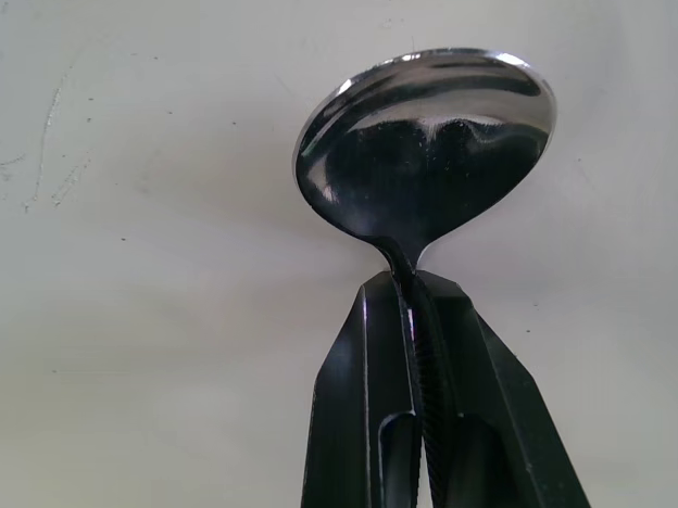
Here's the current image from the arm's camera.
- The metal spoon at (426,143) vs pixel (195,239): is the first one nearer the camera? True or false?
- true
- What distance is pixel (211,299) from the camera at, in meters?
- Around 0.113 m.
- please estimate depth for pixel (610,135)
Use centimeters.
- It's about 9.3 cm away.
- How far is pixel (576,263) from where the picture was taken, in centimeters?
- The depth is 10.9 cm.
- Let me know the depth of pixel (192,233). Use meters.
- Approximately 0.104 m.
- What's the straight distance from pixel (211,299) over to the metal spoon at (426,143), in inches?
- Best guess: 2.6 in.
